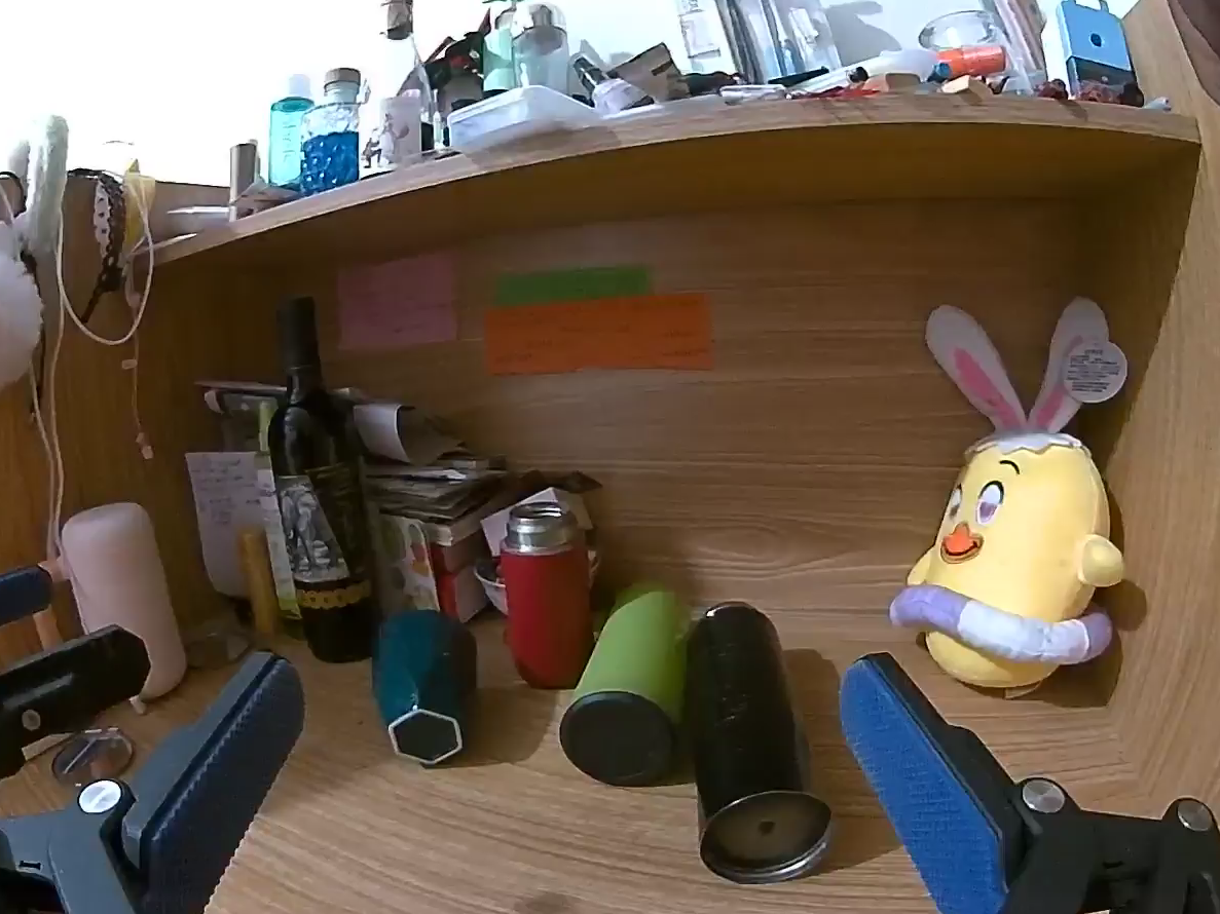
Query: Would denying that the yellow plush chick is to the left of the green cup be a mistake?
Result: No
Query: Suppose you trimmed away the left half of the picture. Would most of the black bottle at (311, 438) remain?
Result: No
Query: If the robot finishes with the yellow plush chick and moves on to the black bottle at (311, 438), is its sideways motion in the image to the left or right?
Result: Left
